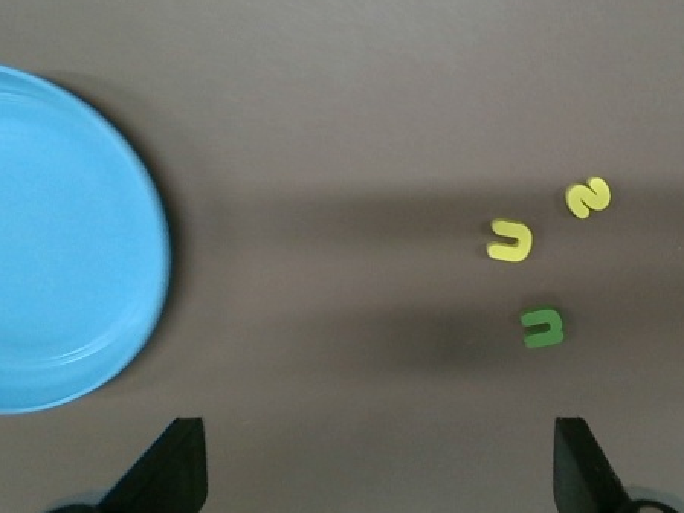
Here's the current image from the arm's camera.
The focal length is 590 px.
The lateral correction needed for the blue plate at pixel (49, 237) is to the left.
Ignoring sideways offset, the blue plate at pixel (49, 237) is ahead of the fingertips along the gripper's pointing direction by 17.5 cm.
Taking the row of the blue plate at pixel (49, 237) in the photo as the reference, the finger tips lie below it.
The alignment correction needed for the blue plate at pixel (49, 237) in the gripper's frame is 20.1 cm left and 2.9 cm up.
